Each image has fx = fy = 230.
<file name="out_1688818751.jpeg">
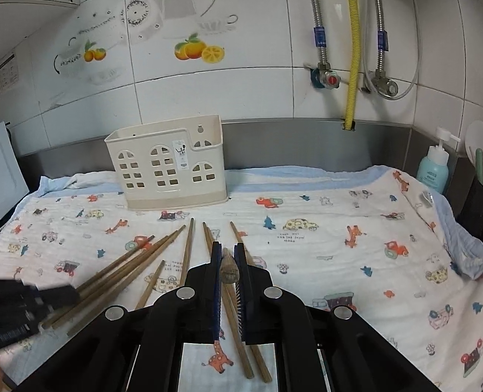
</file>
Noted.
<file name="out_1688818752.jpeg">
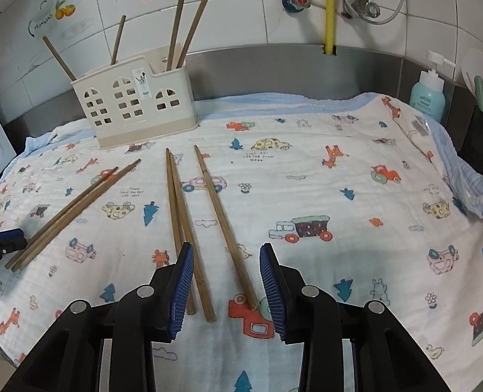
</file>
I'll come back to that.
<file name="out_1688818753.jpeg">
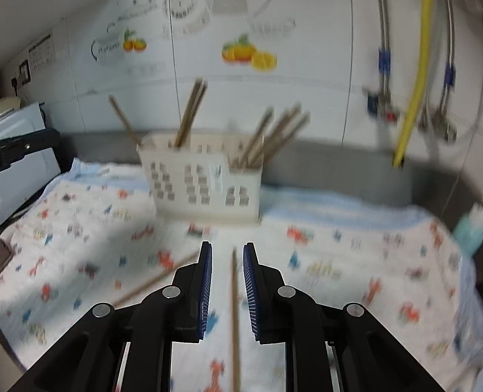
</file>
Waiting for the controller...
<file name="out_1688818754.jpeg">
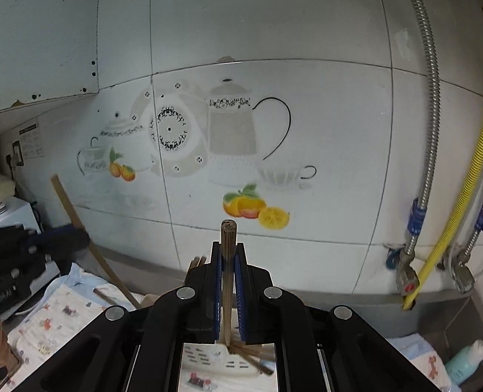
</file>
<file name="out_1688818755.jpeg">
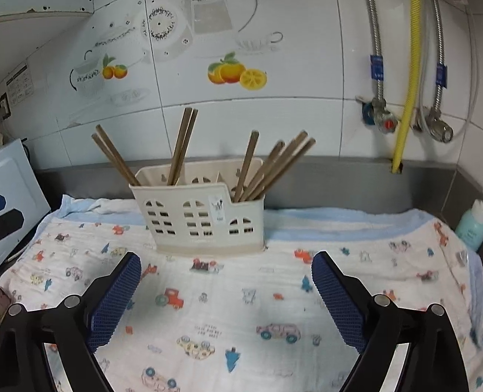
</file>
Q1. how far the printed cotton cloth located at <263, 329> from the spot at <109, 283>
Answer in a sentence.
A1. The segment joining the printed cotton cloth located at <263, 329> and the spot at <109, 283> has a length of 240mm.

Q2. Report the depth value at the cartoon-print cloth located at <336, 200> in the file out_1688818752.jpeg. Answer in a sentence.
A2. The estimated depth of the cartoon-print cloth located at <336, 200> in the file out_1688818752.jpeg from the camera is 220mm.

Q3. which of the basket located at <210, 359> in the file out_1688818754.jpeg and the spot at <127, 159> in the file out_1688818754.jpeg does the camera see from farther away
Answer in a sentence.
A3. Between the basket located at <210, 359> in the file out_1688818754.jpeg and the spot at <127, 159> in the file out_1688818754.jpeg, the more distant from the lens is the spot at <127, 159> in the file out_1688818754.jpeg.

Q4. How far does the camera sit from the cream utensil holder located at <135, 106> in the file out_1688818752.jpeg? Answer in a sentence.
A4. The image puts the cream utensil holder located at <135, 106> in the file out_1688818752.jpeg at a depth of 313mm.

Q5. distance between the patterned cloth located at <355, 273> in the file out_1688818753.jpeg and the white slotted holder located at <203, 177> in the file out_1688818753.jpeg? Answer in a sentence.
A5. The patterned cloth located at <355, 273> in the file out_1688818753.jpeg and the white slotted holder located at <203, 177> in the file out_1688818753.jpeg sit about 272mm from each other.

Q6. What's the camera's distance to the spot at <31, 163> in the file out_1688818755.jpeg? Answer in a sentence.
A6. Looking through the camera, the spot at <31, 163> in the file out_1688818755.jpeg is about 523mm away.

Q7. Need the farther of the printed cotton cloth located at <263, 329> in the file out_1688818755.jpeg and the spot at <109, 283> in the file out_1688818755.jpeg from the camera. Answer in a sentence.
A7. In terms of distance to the camera, between the printed cotton cloth located at <263, 329> in the file out_1688818755.jpeg and the spot at <109, 283> in the file out_1688818755.jpeg the larger belongs to the printed cotton cloth located at <263, 329> in the file out_1688818755.jpeg.

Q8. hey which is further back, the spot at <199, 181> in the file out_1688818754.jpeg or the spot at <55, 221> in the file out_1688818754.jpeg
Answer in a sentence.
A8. Of the spot at <199, 181> in the file out_1688818754.jpeg and the spot at <55, 221> in the file out_1688818754.jpeg, the one with the larger depth is the spot at <55, 221> in the file out_1688818754.jpeg.

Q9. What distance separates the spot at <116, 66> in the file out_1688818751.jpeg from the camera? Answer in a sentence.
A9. The distance from the camera to the spot at <116, 66> in the file out_1688818751.jpeg is 383mm.

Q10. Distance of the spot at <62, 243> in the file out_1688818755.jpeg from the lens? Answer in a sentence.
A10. The spot at <62, 243> in the file out_1688818755.jpeg is at a depth of 402mm.

